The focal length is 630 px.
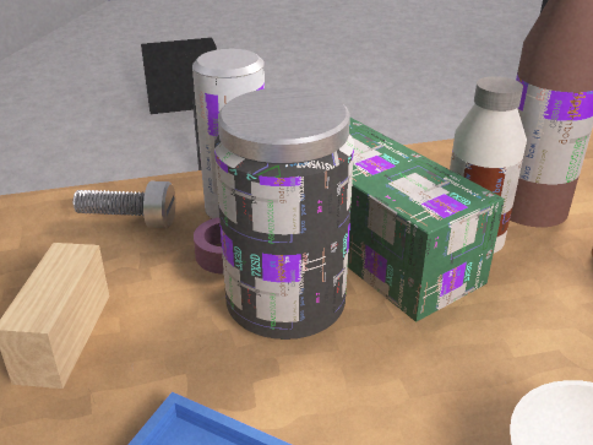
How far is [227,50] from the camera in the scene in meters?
0.47

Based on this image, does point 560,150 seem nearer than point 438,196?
No

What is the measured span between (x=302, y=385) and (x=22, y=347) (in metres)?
0.16

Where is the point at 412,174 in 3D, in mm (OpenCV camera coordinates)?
(80, -33, 441)

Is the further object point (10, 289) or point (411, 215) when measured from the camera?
point (10, 289)

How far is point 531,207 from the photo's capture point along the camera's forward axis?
1.666 ft

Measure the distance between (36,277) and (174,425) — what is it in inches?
5.08

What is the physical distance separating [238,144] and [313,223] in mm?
62

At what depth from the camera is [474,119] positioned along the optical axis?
440 mm

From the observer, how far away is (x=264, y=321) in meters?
0.40

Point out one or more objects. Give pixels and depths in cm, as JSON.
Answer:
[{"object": "bottle", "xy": [566, 70], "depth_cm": 44.3}, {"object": "block", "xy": [53, 315], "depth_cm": 36.1}, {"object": "bolt", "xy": [131, 204], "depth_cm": 50.0}]

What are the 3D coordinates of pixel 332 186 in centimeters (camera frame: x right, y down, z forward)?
(2.0, -2.0, 35.1)

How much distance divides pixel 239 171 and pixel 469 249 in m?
0.17

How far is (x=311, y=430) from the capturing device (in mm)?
352

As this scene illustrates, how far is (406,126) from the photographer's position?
271.4cm

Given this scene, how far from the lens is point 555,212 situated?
0.51 meters

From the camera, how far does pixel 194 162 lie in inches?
96.66

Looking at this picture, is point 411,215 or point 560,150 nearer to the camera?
point 411,215
